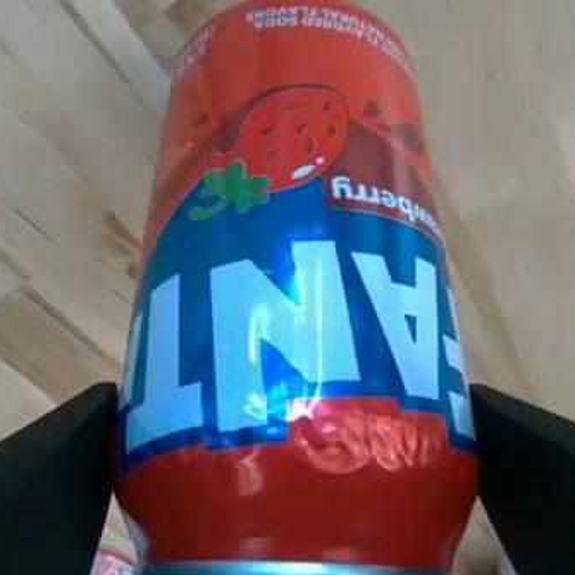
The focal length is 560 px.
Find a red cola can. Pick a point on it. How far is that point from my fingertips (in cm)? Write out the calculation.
Where the fingertips would meet: at (303, 406), depth ≈ 10.9 cm
Red cola can: at (298, 439), depth ≈ 7.7 cm
Forward = object depth − fingertip depth = 7.7 − 10.9 = -3.2 cm
Right of the fingertips ≈ -0.4 cm
Down from the fingertips ≈ -0.1 cm
Distance = √(forward² + right² + down²) = √((-3.2)² + (-0.4)² + (-0.1)²) = 3.2 cm
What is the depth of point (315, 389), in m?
0.079
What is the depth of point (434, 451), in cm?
8.1
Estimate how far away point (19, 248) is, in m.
0.201
